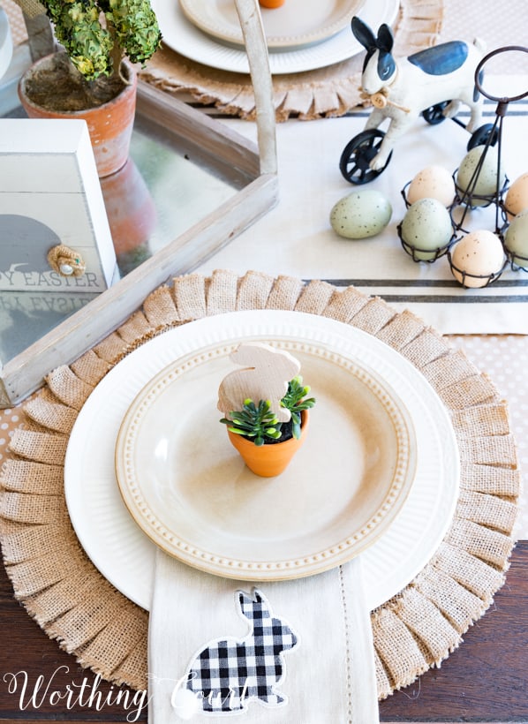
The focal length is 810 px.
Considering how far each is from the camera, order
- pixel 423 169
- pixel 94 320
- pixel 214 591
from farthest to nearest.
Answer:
pixel 423 169 > pixel 94 320 > pixel 214 591

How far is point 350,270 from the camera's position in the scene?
112 cm

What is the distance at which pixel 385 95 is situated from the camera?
1106 millimetres

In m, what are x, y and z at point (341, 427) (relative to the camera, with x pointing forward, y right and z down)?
(0.84, 0.08, 0.07)

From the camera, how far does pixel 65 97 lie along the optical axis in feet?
3.79

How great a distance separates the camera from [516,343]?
1.03m

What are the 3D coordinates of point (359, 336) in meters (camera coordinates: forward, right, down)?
(0.95, 0.11, -0.03)

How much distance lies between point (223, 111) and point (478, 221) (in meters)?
0.46

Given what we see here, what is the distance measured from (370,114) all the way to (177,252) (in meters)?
0.43

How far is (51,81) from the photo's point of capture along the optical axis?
1.16 m

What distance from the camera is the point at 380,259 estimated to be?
1.13 meters

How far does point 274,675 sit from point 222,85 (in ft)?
3.26

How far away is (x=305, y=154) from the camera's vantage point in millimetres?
1279

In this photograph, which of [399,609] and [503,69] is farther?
[503,69]

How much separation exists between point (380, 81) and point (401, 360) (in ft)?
1.33

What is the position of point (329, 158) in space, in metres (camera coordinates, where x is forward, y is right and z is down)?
(1.27, 0.10, -0.32)

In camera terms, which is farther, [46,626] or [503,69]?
[503,69]

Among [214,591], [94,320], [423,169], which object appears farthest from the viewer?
[423,169]

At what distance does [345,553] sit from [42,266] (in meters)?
0.56

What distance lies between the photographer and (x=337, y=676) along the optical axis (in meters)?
0.70

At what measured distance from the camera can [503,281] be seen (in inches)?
43.3

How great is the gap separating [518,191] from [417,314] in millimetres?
223

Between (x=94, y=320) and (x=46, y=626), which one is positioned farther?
(x=94, y=320)
